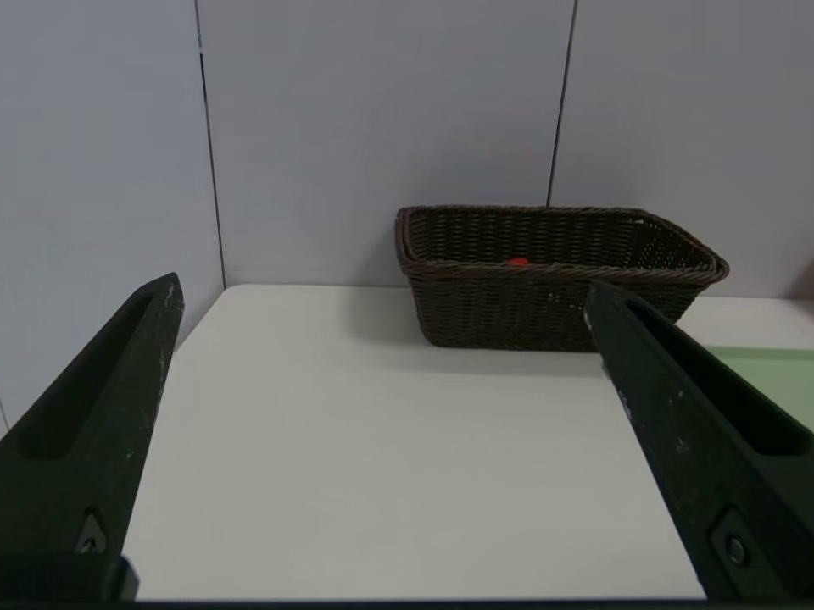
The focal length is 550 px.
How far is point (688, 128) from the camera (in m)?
0.589
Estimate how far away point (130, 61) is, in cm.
45.8
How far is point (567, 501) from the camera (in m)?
0.352
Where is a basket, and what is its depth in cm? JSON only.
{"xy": [498, 306], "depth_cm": 50.6}
